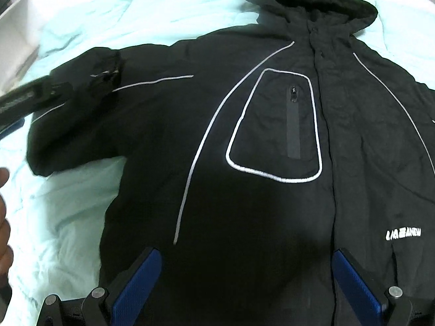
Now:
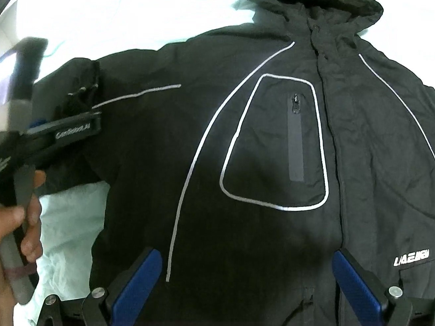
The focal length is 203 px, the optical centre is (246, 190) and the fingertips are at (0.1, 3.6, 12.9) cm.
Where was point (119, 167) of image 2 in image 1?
[135, 142]
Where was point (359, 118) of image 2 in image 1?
[351, 107]
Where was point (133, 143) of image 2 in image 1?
[150, 121]
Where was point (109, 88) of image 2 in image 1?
[127, 75]
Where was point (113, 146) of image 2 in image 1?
[131, 124]
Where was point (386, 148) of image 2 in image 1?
[377, 134]
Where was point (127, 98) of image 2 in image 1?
[145, 84]
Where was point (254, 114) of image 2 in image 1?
[257, 101]
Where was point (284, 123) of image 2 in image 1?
[283, 109]
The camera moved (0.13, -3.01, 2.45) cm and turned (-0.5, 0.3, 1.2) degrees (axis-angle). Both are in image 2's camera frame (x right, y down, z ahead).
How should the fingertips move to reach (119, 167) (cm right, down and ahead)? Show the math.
In image 1: (135, 142)
Lens distortion: too large to triangulate
Depth: about 17.6 cm
Right of the camera: about -12.9 cm
Down from the camera: about -2.4 cm
From the fingertips = (right, down, depth) - fingertips = (-12.9, -2.4, 17.6) - (0.1, 3.6, 12.9) = (-13.0, -6.0, 4.7) cm
Between the fingers? no
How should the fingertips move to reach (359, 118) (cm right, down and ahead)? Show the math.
In image 1: (351, 107)
Lens distortion: too large to triangulate
Depth: about 21.5 cm
Right of the camera: about 14.3 cm
Down from the camera: about -9.1 cm
From the fingertips = (right, down, depth) - fingertips = (14.3, -9.1, 21.5) - (0.1, 3.6, 12.9) = (14.2, -12.7, 8.6) cm
Between the fingers? no
